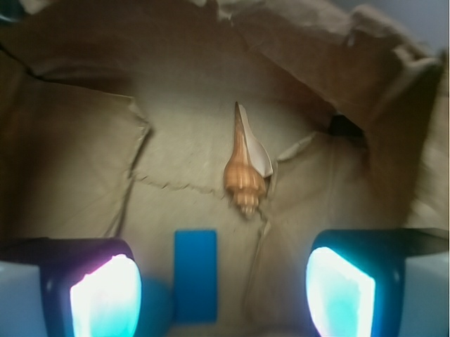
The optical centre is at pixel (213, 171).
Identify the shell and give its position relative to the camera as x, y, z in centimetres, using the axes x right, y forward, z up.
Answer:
1.9, 15.1, -0.6
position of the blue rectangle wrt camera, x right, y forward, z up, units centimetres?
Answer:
-1.2, 16.0, -5.1
